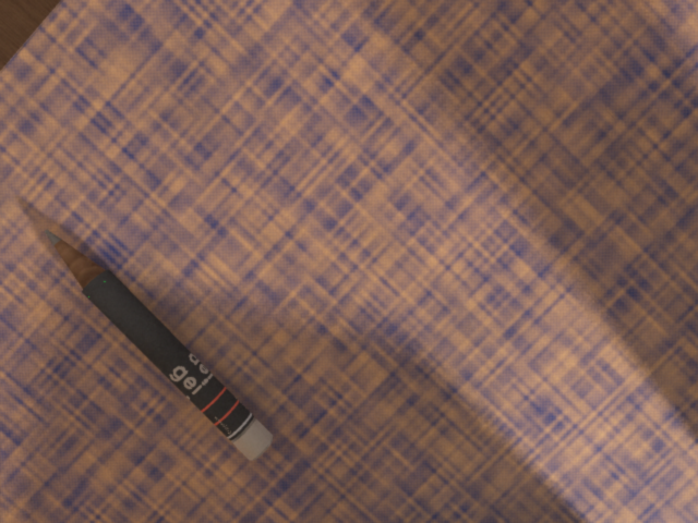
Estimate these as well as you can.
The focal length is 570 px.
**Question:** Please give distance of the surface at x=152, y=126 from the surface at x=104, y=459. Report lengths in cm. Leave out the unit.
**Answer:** 13.1

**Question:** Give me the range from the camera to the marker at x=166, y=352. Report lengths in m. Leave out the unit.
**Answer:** 0.209

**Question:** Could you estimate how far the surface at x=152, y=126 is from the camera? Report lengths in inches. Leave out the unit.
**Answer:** 8.3

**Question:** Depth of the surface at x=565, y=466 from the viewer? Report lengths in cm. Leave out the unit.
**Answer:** 22.7

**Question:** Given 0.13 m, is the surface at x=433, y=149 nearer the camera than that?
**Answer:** no

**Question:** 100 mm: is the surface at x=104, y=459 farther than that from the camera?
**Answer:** yes

